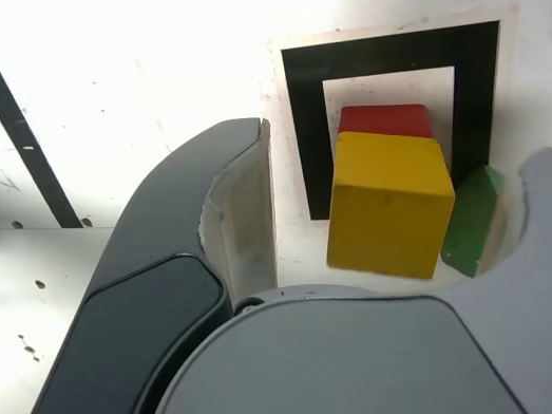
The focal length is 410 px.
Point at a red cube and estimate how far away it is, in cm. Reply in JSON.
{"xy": [384, 118], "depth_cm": 19.1}
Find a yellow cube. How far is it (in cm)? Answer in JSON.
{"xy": [389, 204], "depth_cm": 14.1}
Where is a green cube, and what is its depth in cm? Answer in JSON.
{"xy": [471, 220], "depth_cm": 19.6}
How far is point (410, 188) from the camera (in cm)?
13.8
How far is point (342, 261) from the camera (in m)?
0.158
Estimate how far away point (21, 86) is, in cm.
24.7
